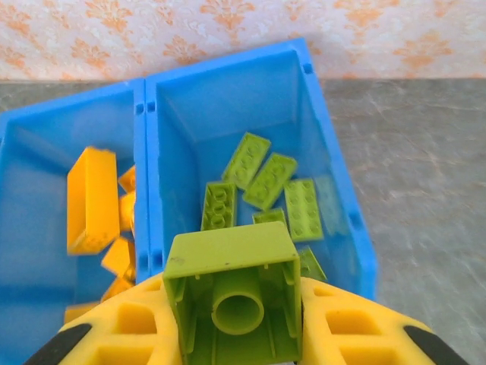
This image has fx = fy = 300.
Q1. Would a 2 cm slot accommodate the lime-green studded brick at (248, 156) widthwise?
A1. nope

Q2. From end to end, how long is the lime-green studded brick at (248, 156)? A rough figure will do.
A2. around 6 cm

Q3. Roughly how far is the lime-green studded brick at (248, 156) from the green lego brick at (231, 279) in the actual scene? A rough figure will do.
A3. around 27 cm

